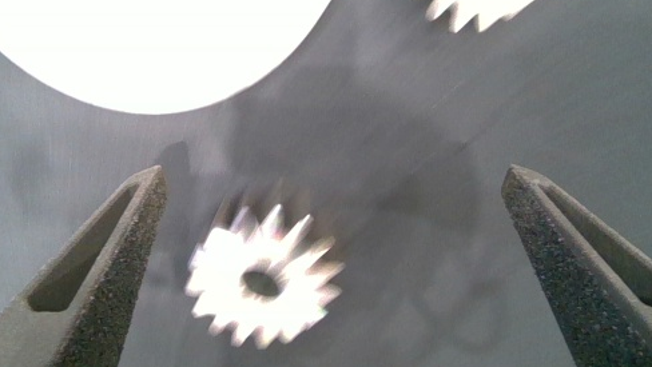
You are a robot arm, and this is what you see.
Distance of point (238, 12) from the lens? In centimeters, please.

13.7 centimeters

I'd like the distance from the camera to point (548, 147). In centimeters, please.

16.5 centimeters

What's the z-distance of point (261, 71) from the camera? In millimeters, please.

145 millimeters

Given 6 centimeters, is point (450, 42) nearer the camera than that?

no

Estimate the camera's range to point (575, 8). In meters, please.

0.150 meters

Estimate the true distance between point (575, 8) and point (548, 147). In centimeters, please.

4.7 centimeters

